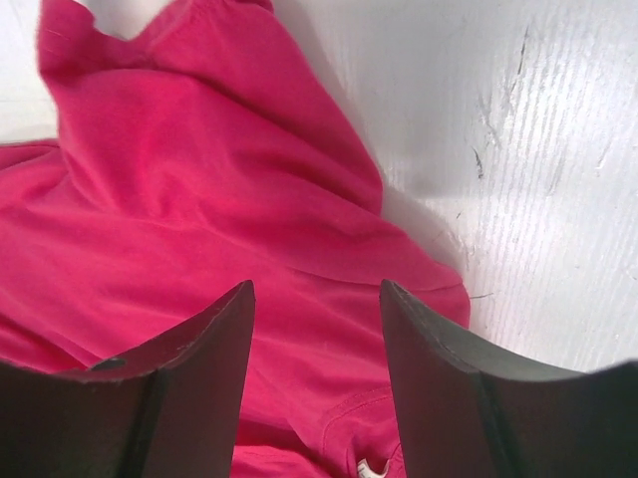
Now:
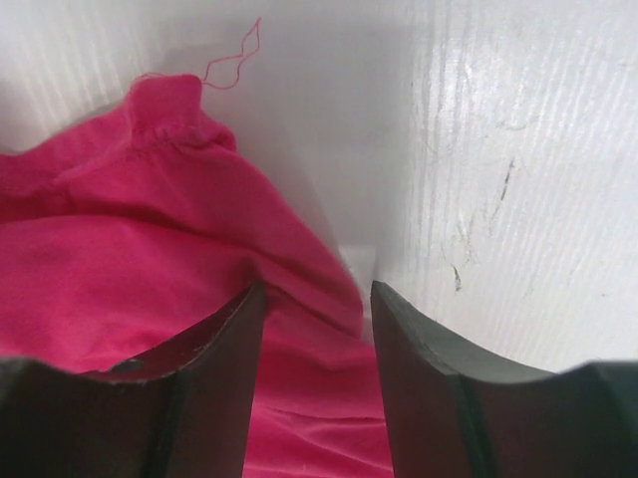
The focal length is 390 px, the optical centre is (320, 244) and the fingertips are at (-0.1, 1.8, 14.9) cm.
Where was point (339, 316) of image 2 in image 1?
[359, 190]
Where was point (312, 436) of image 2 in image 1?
[332, 304]
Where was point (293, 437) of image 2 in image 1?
[312, 305]
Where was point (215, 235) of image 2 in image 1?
[255, 107]
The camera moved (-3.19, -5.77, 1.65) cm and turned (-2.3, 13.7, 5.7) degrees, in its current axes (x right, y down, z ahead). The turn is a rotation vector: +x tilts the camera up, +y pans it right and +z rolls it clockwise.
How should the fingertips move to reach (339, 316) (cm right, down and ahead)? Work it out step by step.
Match in image 1: (359, 190)
Lens distortion: small
With the camera's turn undone = (359, 190) rotated by (2.3, -13.7, -5.7) degrees = (259, 175)
Disparity in y = 175 - 316 = -141 px
Pixels from centre = 175 - 244 = -69 px
Depth = (focal length * move down - pixels from centre * move ahead) / disparity = (390 * (-5.77) - (-69) * 1.65) / (-141) = (-2250.3 - (-113.85)) / (-141) = -2136.45 / (-141) = 15.2 cm
Right of the camera = (x - centre x) * depth / focal length = (339 - 320) * 15.2 / 390 = 0.7 cm
Down from the camera = (y - centre y) * depth / focal length = (316 - 244) * 15.2 / 390 = 2.8 cm
Offset = (right, down, depth) - fingertips = (0.7, 2.8, 15.2) - (-0.1, 1.8, 14.9) = (0.8, 1.0, 0.3) cm
Would closing now pinch that exact spot? yes
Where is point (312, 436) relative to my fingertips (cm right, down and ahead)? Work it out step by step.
Match in image 1: (332, 304)
Lens distortion: small
With the camera's turn undone = (332, 304) rotated by (2.3, -13.7, -5.7) degrees = (243, 292)
Disparity in y = 292 - 436 = -144 px
Pixels from centre = 292 - 244 = 48 px
Depth = (focal length * move down - pixels from centre * move ahead) / disparity = (390 * (-5.77) - 48 * 1.65) / (-144) = (-2250.3 - 79.2) / (-144) = -2329.5 / (-144) = 16.2 cm
Right of the camera = (x - centre x) * depth / focal length = (312 - 320) * 16.2 / 390 = -0.3 cm
Down from the camera = (y - centre y) * depth / focal length = (436 - 244) * 16.2 / 390 = 8.0 cm
Offset = (right, down, depth) - fingertips = (-0.3, 8.0, 16.2) - (-0.1, 1.8, 14.9) = (-0.2, 6.2, 1.3) cm
Would closing now pinch that exact spot? no
